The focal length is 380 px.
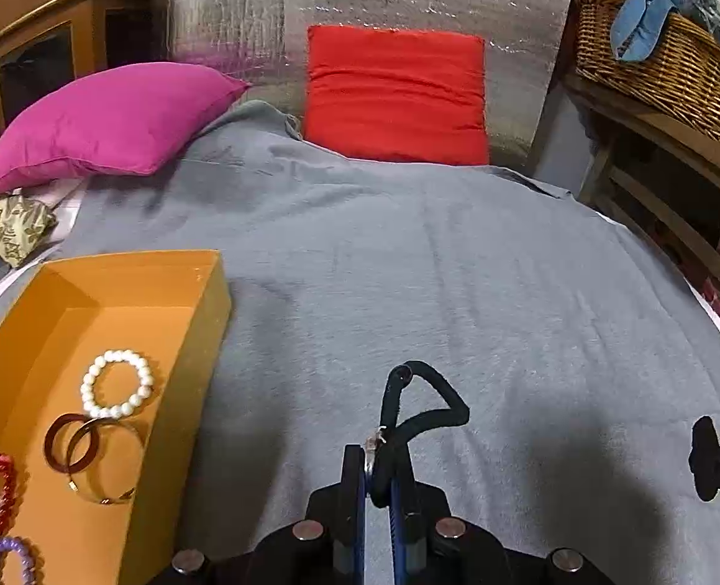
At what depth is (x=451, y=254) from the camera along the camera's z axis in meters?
0.412

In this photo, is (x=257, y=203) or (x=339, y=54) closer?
(x=257, y=203)

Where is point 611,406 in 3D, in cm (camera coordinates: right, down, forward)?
(21.5, 8.8, 26.4)

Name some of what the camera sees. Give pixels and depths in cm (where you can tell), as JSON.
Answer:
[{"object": "pink pillow", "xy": [109, 117], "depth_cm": 37.4}, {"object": "orange tray", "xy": [197, 340], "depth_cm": 23.8}, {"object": "wicker basket", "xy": [674, 68]}, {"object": "grey blanket", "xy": [432, 278], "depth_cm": 37.4}, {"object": "white bead bracelet", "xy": [116, 384]}, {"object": "thin black cord bracelet", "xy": [420, 402]}]

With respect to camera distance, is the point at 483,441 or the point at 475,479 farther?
the point at 483,441

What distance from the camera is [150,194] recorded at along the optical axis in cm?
47.3

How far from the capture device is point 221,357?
0.282 m

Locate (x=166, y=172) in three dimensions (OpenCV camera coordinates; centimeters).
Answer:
(-27.6, -18.4, 48.4)

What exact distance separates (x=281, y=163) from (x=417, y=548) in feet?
1.815

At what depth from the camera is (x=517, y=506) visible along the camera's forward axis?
197 millimetres

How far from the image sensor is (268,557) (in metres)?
0.056

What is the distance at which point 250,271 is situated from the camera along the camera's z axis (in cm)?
36.6

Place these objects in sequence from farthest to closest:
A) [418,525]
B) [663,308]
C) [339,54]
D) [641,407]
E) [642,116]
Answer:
[339,54] > [642,116] > [663,308] > [641,407] > [418,525]

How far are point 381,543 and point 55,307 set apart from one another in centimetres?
36.3

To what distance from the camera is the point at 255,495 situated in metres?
0.200

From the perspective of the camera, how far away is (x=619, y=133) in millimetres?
834

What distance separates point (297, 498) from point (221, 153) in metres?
0.483

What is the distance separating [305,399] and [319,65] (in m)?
0.782
